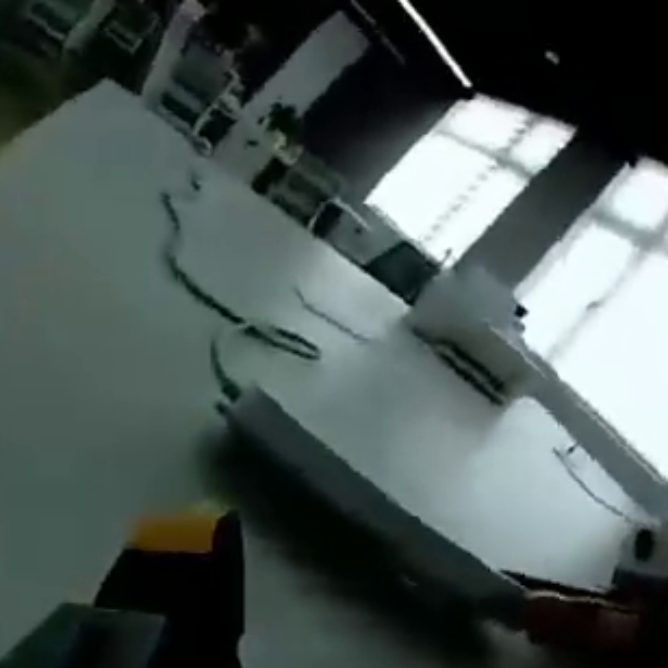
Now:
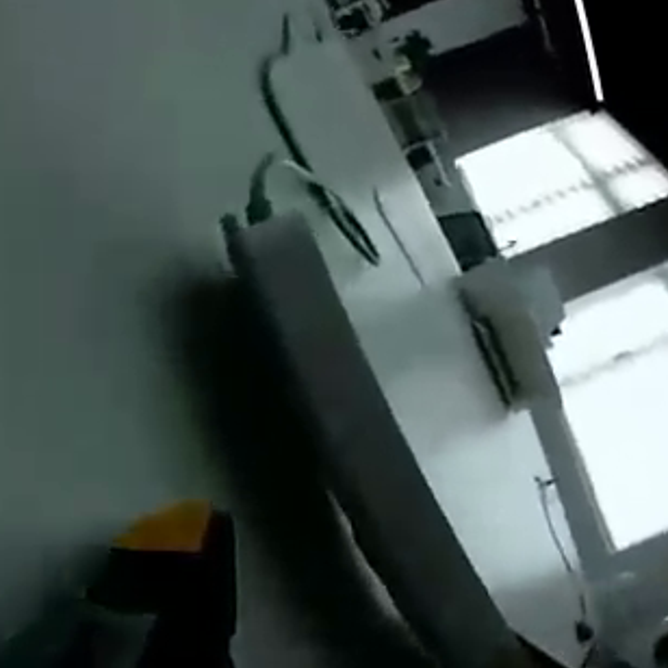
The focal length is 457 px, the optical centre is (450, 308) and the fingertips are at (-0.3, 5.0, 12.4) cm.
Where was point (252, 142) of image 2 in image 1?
[192, 331]
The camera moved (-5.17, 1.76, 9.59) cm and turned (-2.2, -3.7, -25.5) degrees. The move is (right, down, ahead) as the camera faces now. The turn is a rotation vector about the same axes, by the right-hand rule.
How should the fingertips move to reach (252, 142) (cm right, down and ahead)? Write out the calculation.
Match in image 1: (192, 331)
Lens distortion: too large to triangulate
Depth by eye: about 24.9 cm
Right of the camera: about -12.2 cm
Down from the camera: about -10.2 cm
From the fingertips = (right, down, depth) - fingertips = (-12.2, -10.2, 24.9) - (-0.3, 5.0, 12.4) = (-11.9, -15.2, 12.5) cm
Would closing now pinch that exact spot? no
